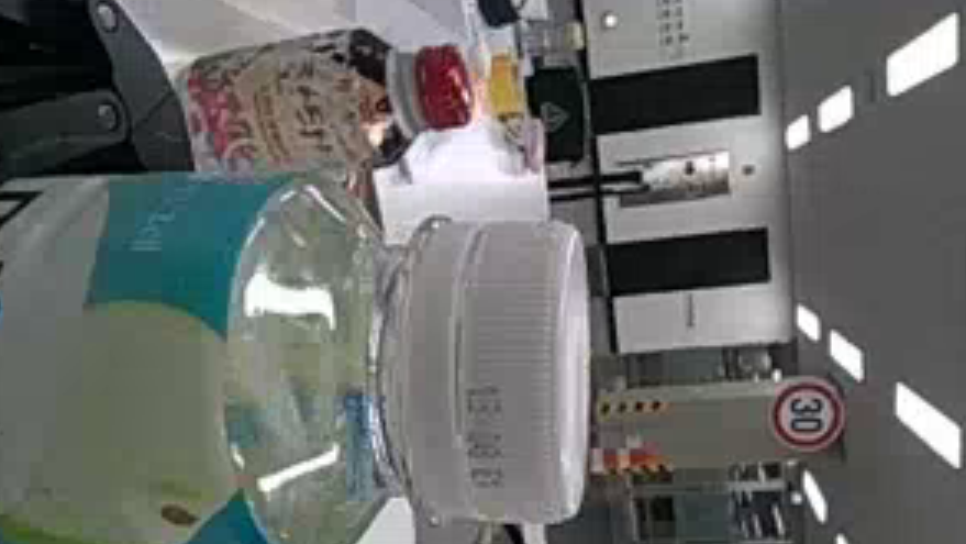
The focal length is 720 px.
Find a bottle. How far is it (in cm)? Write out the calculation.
Pixel: (324, 100)
Edge pixels: (313, 34), (339, 170)
Span in pixels = √((339 − 313)² + (170 − 34)²) = 138 px
Actual span ≈ 6.1 cm
Depth = focal length × actual span / span in pixels = 720 × 6.1 / 138 = 31.8 cm
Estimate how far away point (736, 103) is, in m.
8.24
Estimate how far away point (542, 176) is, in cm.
196.0
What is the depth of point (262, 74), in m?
0.32
